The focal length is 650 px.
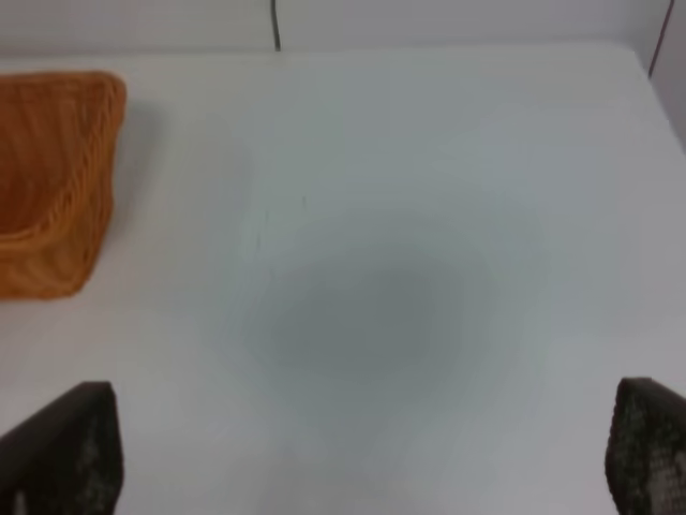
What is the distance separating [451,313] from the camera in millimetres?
460

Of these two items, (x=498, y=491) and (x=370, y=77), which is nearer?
(x=498, y=491)

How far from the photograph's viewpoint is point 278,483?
38.1 centimetres

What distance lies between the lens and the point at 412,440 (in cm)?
39.8

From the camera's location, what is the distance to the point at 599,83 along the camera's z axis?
2.112ft

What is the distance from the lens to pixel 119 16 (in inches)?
27.29

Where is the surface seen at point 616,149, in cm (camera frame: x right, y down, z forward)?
(23.8, -9.5, 57.7)

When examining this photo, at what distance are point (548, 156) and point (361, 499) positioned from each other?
34.4cm

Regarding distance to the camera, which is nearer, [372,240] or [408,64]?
[372,240]

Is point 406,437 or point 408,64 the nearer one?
point 406,437

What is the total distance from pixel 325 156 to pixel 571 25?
12.37 inches

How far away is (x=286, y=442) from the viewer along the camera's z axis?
1.304 ft

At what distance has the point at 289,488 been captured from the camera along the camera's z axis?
0.379 meters

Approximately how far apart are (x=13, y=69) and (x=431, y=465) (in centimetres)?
61.2

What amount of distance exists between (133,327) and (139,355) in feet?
0.081

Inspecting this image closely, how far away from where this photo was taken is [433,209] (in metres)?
0.530

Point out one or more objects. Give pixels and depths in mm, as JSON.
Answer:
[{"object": "basket", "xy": [53, 182], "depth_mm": 556}]

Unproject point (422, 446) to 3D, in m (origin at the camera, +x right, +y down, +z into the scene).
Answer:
(0.047, 0.113, 0.395)
